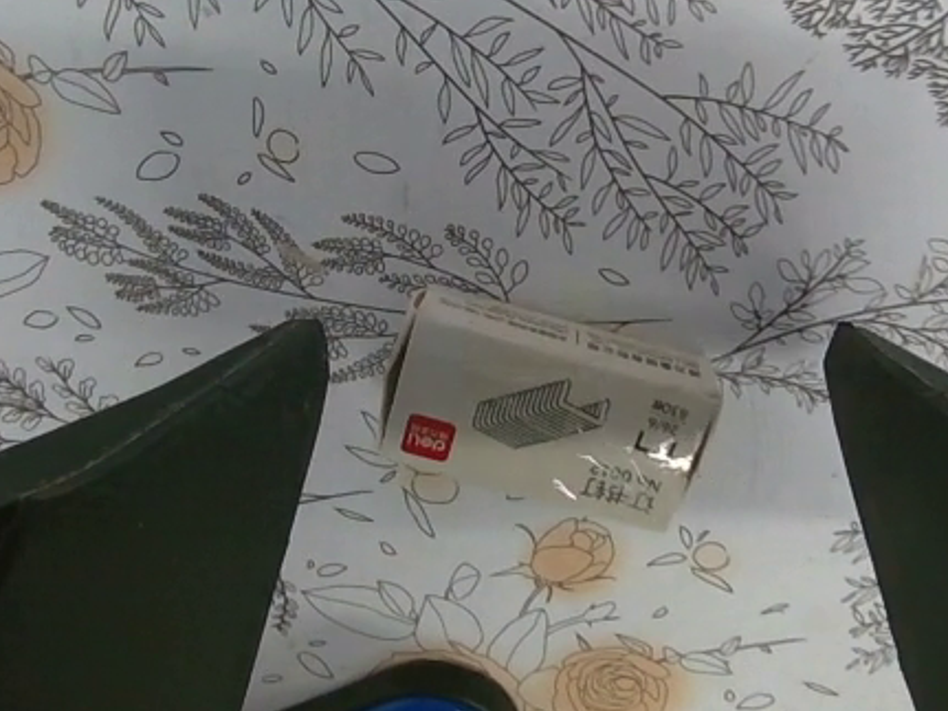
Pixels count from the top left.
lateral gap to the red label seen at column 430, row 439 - 2.6 cm left
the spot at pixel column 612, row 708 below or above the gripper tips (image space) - below
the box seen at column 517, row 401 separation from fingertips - 1.4 cm
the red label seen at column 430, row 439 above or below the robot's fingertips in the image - below
